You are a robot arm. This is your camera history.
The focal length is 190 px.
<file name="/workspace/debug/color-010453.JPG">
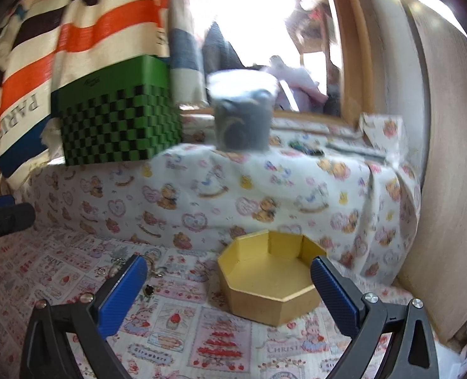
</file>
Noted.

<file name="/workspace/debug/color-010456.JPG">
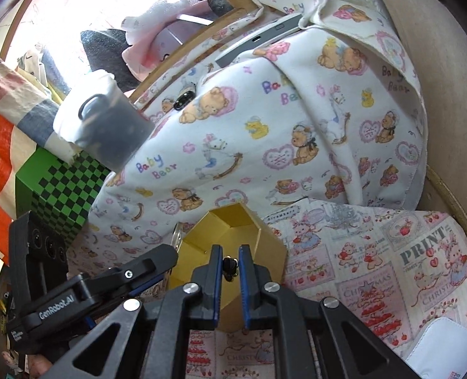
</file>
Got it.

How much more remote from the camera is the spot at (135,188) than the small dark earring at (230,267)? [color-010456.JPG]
2.4 inches
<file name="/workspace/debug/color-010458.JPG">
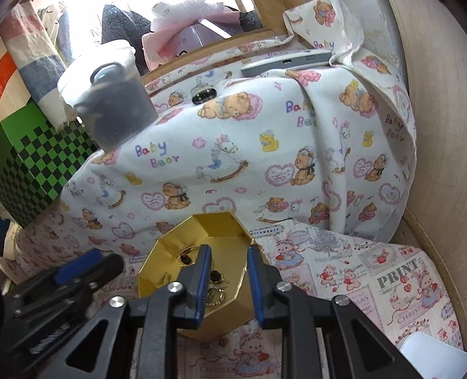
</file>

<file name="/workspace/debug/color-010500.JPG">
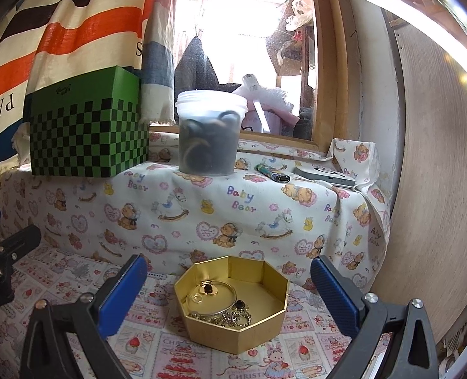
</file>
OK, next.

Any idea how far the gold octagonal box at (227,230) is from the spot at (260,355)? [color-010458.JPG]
5.1 inches
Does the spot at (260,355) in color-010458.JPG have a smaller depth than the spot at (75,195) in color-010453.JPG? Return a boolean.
true
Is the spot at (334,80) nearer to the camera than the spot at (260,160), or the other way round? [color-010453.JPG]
the spot at (260,160)
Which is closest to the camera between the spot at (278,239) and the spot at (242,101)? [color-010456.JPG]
the spot at (242,101)
